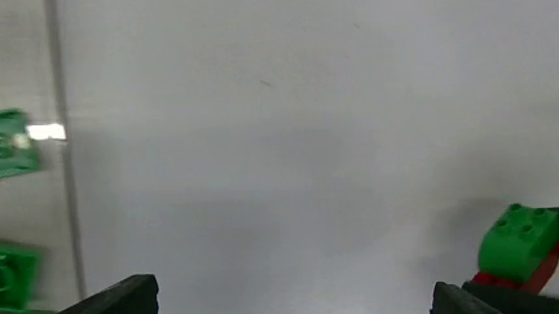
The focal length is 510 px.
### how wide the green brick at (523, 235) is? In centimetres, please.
around 3.5 cm

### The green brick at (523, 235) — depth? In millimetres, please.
around 302 mm

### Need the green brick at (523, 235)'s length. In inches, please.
around 2.0 in

